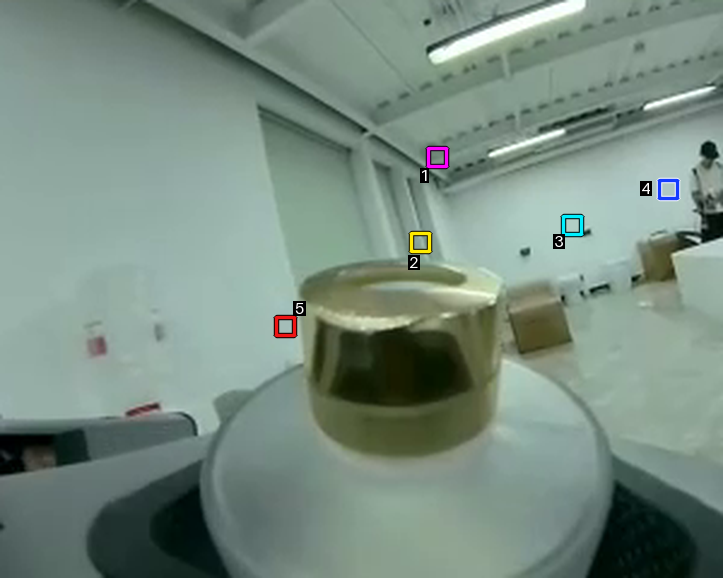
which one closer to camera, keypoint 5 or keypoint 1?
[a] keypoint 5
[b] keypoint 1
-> a
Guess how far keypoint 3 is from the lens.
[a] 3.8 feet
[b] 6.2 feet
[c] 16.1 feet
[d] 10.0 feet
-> c
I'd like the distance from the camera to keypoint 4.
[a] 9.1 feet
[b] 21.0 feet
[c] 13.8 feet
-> c
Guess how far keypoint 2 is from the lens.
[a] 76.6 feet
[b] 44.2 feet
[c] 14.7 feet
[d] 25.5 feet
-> c
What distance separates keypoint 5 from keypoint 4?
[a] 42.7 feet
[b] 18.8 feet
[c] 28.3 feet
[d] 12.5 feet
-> b
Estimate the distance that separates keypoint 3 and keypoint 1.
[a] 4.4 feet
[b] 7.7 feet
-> b
